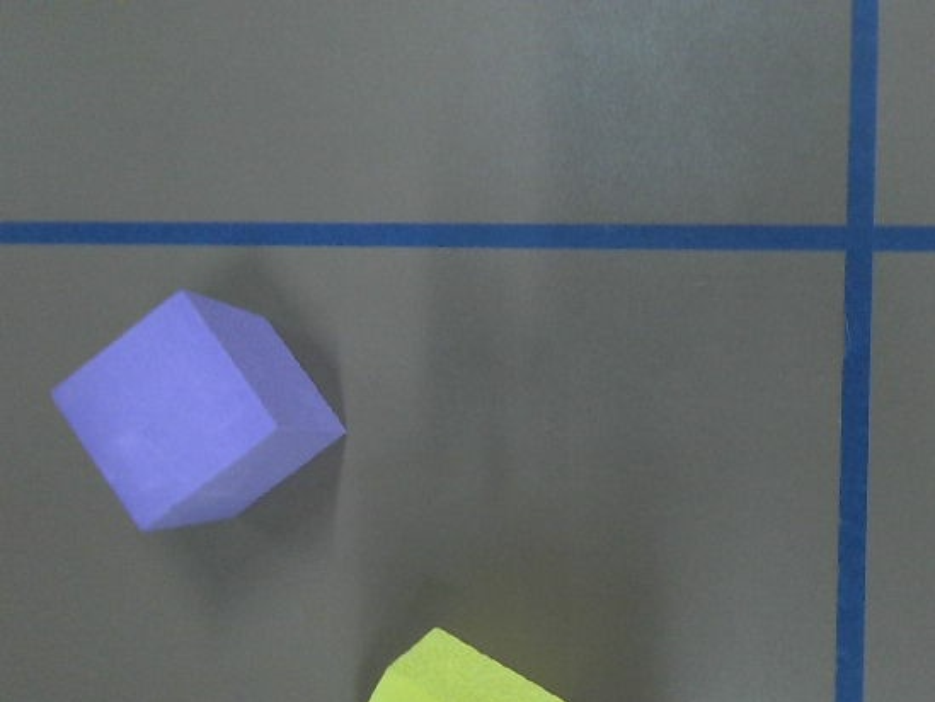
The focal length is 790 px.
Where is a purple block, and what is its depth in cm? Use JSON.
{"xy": [195, 413], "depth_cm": 26.2}
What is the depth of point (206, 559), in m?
0.329
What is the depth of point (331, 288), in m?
0.326
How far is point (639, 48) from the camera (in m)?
0.314
